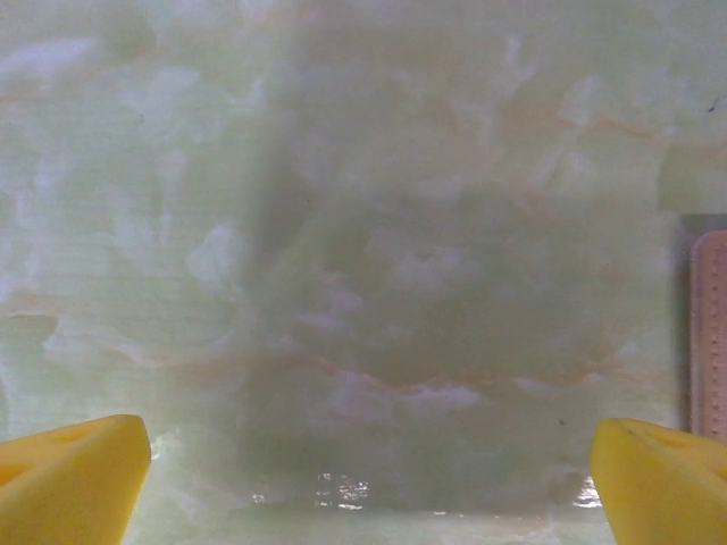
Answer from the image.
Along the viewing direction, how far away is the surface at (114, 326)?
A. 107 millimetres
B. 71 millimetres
A
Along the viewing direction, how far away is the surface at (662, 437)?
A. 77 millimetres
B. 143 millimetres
A
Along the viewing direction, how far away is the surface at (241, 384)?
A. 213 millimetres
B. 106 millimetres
B
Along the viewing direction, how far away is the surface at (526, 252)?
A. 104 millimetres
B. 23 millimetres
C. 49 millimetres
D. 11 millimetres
A
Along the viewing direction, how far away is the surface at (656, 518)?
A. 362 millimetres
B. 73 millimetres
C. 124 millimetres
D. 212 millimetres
B
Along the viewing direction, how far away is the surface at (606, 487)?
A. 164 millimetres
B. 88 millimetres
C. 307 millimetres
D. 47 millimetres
B
